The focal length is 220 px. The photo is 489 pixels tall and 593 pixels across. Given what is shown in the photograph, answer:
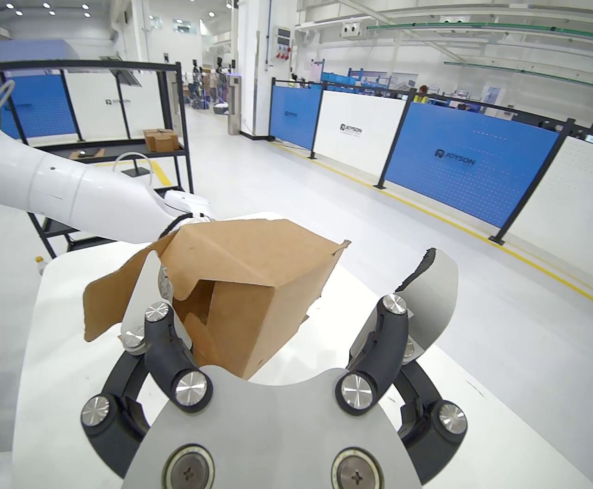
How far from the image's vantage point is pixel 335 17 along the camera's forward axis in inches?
157.59

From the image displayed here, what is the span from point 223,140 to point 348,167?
7.797 ft

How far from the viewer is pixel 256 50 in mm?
3487

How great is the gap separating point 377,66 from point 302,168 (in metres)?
2.662

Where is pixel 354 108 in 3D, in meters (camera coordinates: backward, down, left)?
(-3.006, -1.809, -1.002)

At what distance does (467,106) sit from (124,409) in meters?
3.380

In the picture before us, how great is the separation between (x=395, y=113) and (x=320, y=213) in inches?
67.21

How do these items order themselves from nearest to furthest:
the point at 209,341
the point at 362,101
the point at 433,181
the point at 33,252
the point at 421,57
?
the point at 209,341
the point at 33,252
the point at 433,181
the point at 362,101
the point at 421,57

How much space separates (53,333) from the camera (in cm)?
33.9

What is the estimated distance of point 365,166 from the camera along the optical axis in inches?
121.99

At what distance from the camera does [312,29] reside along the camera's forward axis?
4.327m

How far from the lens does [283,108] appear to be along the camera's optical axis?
397.9cm

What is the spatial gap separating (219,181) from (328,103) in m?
2.147

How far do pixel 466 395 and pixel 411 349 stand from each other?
1.262 feet

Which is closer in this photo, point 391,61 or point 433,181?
point 433,181

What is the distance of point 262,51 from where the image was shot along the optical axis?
354.6cm

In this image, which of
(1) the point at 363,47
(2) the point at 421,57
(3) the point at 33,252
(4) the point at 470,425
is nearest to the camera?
(4) the point at 470,425

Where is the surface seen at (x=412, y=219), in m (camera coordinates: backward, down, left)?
(-2.206, -0.192, -1.325)

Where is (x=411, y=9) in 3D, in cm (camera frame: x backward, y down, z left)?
(-323.4, -375.3, -213.7)

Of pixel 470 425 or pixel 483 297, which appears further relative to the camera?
pixel 483 297

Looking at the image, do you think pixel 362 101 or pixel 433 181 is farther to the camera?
pixel 362 101

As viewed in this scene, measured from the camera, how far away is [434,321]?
0.266ft

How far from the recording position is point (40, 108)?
235.2 centimetres
